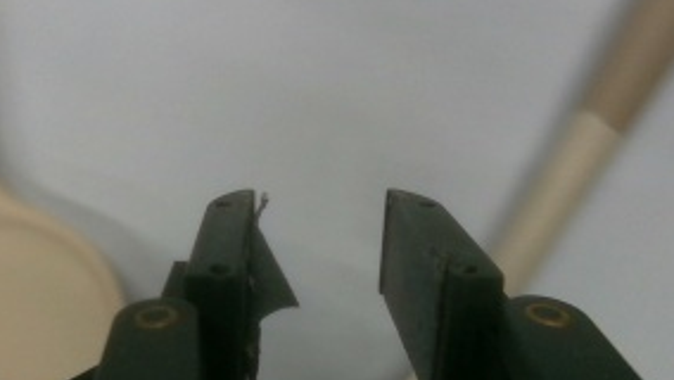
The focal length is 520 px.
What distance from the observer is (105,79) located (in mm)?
158

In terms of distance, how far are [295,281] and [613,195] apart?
95mm

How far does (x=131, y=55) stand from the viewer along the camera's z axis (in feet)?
0.522

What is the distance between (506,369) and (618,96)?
0.386 ft

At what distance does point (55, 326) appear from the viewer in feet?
0.475

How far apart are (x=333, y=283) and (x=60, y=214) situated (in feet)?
0.286

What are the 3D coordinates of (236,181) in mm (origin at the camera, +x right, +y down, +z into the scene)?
(-31, -2, 155)

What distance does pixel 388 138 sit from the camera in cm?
15.9

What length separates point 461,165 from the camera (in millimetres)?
158

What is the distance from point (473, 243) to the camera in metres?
0.087

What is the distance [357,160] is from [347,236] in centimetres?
2.3

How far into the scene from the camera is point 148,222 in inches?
5.98

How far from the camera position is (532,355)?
0.067m

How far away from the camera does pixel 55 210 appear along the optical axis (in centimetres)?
15.2

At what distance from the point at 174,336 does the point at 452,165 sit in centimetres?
11.1

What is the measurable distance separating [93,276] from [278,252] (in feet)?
0.187

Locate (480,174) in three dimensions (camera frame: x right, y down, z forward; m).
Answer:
(0.042, -0.004, 0.159)

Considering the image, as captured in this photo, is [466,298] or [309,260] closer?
[466,298]

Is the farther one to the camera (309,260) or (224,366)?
(309,260)

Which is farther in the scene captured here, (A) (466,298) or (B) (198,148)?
(B) (198,148)

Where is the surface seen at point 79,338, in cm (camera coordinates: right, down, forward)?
(-7.6, 4.4, 14.4)
